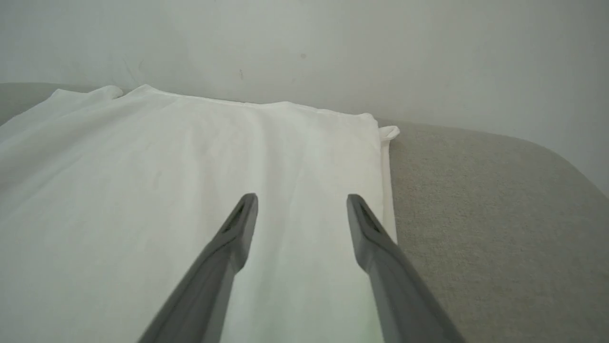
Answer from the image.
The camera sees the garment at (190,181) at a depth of 20.8 centimeters.
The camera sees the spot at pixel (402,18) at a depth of 36.5 centimeters.
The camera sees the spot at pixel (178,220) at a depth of 18.0 centimeters.
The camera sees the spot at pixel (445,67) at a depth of 40.2 centimeters.
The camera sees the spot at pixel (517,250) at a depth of 18.4 centimeters.
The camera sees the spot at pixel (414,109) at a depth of 46.0 centimeters.
